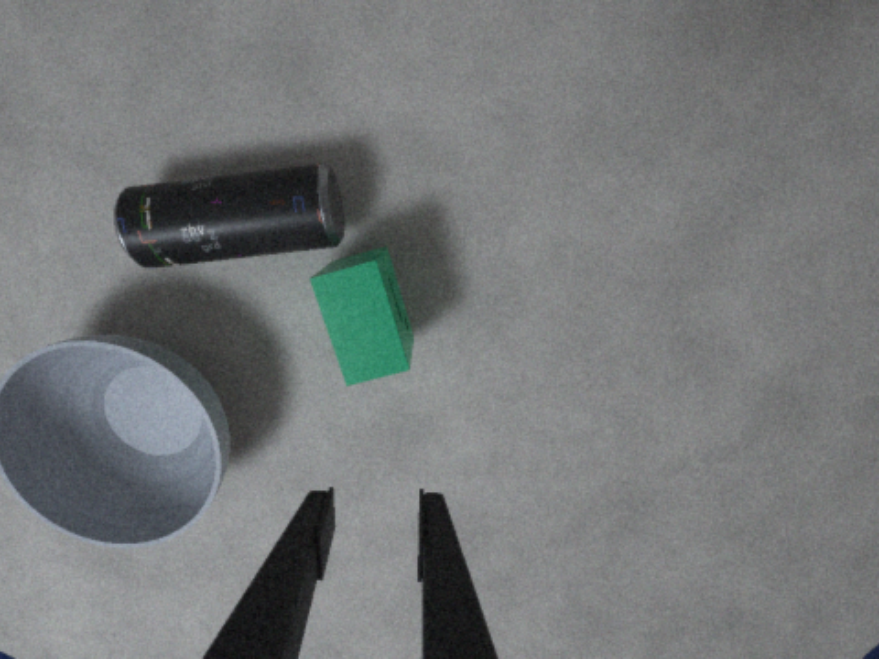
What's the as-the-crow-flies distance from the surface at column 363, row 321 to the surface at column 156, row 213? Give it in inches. 5.5 inches
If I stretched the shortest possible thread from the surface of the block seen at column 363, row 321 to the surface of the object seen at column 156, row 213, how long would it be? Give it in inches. 0.4 inches
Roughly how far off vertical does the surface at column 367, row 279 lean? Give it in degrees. 90 degrees
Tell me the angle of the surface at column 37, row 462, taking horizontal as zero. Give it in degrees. 73 degrees
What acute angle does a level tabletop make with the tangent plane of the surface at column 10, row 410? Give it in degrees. 83 degrees
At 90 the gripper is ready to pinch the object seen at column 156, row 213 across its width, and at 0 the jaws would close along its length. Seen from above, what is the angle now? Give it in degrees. 8 degrees
